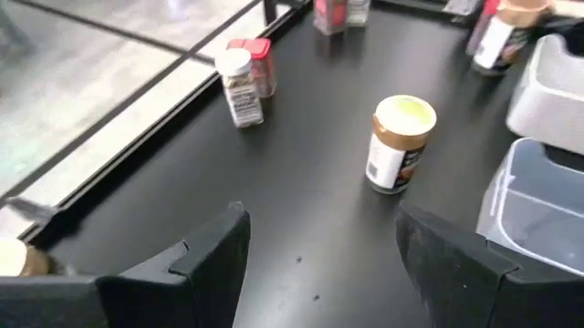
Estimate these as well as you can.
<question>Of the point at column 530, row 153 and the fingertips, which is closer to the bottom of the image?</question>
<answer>the fingertips</answer>
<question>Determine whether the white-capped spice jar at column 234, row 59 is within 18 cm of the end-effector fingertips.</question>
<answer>no</answer>
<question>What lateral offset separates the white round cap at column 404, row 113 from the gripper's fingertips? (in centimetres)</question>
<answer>right by 11 cm</answer>
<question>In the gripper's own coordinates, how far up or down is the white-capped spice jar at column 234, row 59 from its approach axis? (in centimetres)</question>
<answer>up by 6 cm</answer>
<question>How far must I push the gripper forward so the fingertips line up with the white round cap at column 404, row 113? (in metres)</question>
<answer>0.22 m</answer>
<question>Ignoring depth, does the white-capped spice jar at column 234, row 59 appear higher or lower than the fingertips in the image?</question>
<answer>higher</answer>
